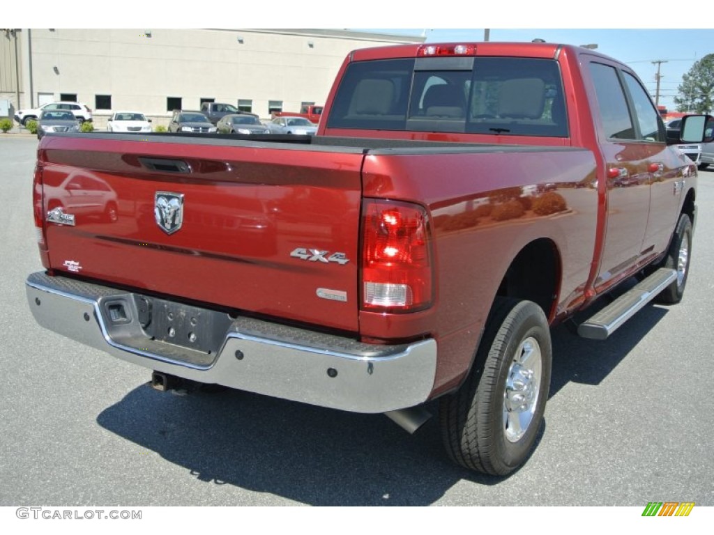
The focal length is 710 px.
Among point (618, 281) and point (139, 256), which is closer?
point (139, 256)

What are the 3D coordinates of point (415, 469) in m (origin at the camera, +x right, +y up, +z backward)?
(0.29, -1.00, -3.51)

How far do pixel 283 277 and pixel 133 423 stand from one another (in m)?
1.74

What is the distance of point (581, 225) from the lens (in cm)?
386

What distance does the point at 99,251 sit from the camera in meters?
3.35

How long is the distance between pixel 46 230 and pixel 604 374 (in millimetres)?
3660

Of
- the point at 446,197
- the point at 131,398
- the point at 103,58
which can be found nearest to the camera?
the point at 446,197

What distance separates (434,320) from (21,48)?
58565 millimetres

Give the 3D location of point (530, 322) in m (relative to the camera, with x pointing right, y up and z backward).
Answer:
(0.83, -0.26, -3.37)

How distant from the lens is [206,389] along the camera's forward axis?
4211 mm

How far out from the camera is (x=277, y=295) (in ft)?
9.12

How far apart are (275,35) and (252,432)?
57.7 m

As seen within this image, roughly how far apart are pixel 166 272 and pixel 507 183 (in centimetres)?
156

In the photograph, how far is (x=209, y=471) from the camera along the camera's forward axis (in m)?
3.45

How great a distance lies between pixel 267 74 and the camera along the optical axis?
57.8 m

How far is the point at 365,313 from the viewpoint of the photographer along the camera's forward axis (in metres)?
2.59

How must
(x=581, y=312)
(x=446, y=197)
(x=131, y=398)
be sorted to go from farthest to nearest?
(x=581, y=312) → (x=131, y=398) → (x=446, y=197)

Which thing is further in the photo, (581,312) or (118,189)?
(581,312)

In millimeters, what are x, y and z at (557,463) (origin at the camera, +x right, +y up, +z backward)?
(1022, -1001, -3600)

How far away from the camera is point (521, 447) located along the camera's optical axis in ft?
11.5

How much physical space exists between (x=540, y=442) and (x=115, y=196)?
2.53m

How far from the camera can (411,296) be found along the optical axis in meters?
2.58

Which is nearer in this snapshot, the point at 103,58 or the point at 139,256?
the point at 139,256
